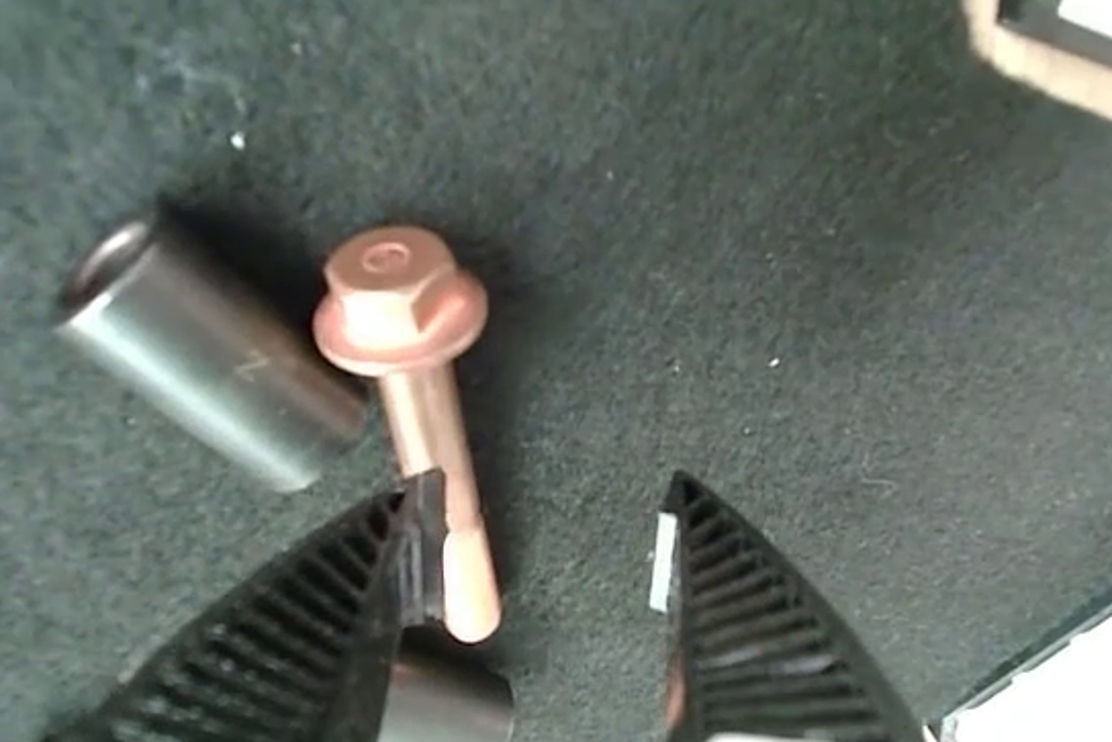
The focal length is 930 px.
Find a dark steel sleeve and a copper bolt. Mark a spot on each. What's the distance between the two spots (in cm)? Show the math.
Dark steel sleeve: at (160, 315), depth ≈ 10.9 cm
Copper bolt: at (393, 340), depth ≈ 11.7 cm
Difference in the image plane ≈ 2.6 cm
Depth difference = 11.7 - 10.9 = 0.8 cm
Distance = √(difference in the image plane² + depth difference²) = √(2.6² + 0.8²) = 2.7 cm
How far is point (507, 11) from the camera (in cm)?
10.2
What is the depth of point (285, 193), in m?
0.11
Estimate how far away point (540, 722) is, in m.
0.19
